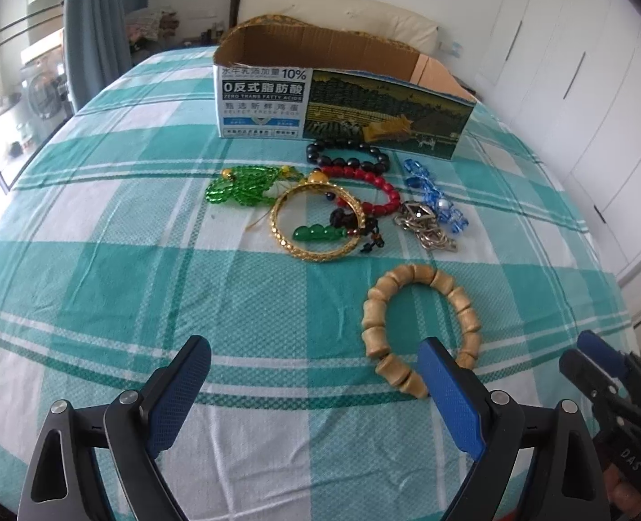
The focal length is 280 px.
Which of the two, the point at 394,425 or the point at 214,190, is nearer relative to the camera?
the point at 394,425

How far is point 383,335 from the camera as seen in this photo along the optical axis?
147 millimetres

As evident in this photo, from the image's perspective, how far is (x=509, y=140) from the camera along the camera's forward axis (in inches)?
16.95

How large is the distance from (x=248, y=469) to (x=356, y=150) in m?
0.283

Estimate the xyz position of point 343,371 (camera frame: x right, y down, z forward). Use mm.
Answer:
(13, 61, 143)

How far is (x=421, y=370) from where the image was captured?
0.351 feet

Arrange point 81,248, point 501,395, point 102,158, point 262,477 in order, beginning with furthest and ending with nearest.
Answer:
point 102,158 → point 81,248 → point 262,477 → point 501,395

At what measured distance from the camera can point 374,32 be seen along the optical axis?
1.651 metres

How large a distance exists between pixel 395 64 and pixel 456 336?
0.416m

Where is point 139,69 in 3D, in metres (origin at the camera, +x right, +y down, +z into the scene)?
(-0.391, -0.422, 0.401)

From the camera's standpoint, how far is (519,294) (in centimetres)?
19.9

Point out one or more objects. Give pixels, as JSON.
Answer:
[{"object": "wooden bead bracelet", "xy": [419, 325]}]

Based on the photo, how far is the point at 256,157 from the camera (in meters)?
0.240

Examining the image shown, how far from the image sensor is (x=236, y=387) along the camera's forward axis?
128 mm

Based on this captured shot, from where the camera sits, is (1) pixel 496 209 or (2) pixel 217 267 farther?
(1) pixel 496 209

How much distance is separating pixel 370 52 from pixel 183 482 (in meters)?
0.522

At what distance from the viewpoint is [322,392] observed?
134mm

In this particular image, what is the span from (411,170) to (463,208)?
66 mm
